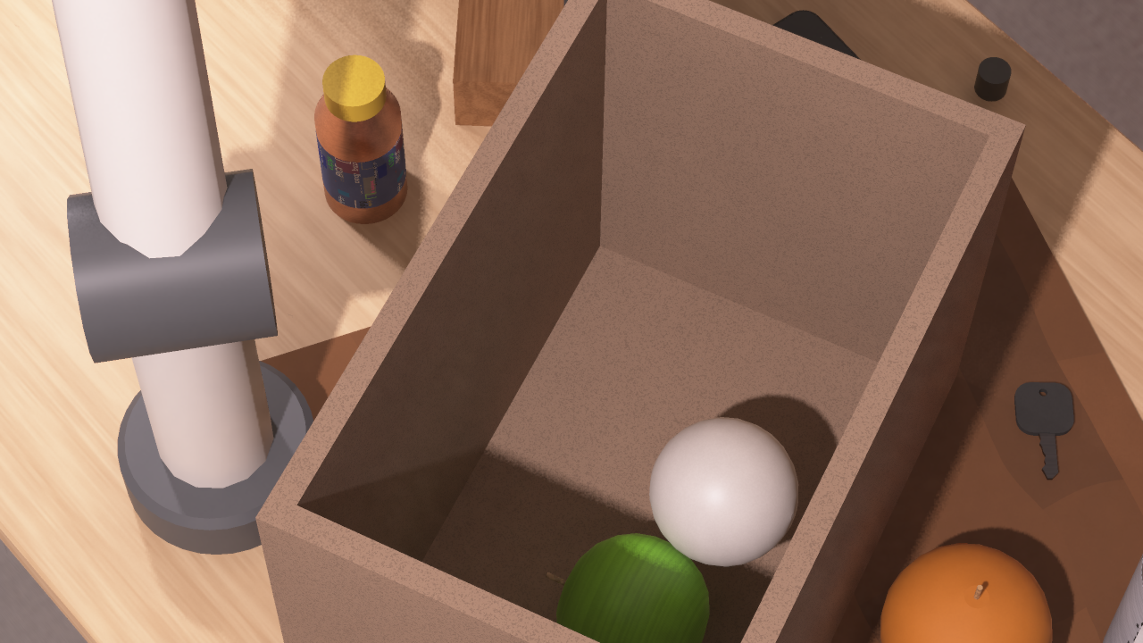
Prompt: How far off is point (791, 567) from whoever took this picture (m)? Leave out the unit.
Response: 1.01

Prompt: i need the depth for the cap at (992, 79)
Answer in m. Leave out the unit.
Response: 1.37

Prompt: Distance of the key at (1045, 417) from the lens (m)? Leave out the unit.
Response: 1.29

